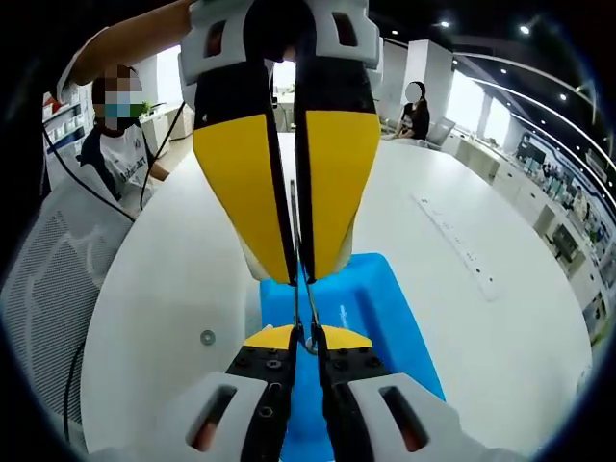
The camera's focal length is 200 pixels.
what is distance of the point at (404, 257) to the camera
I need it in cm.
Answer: 26.8cm.
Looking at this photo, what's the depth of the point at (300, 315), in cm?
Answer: 19.4cm.
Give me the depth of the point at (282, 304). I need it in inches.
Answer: 7.8in.
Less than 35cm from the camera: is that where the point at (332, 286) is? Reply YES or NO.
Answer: YES.
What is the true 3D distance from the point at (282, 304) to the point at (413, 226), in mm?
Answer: 257mm.
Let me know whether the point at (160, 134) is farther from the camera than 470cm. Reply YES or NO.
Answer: NO.
